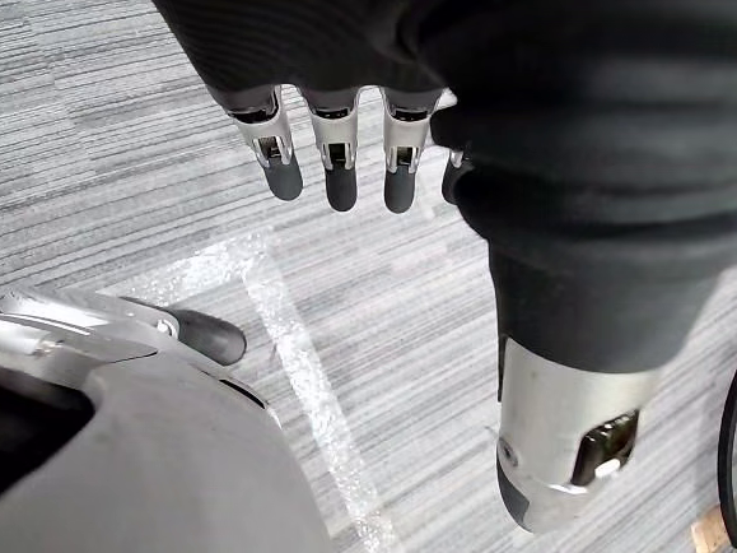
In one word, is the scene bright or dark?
Bright
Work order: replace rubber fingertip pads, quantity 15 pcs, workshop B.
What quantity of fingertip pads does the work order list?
15 pcs
Calculate the distance from the spot at (560,35) to the spot at (484,209). (Unit: cm) Tell me briefly.
Around 2.6 cm.
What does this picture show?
It shows black and silver robotic fingers close to the camera, above a grey striped carpet with strips of shiny tape on it.
How far from the spot at (63,182) is the grey striped carpet at (117,135)? (Unit: cm) Tell me briefly.
Roughly 8.4 cm.
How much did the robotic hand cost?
The photo doesn't show what the hand cost.
Please tell me the depth of the spot at (560,35) as seen from the camera. (Unit: cm) Tell me briefly.
Roughly 4.5 cm from the viewpoint.
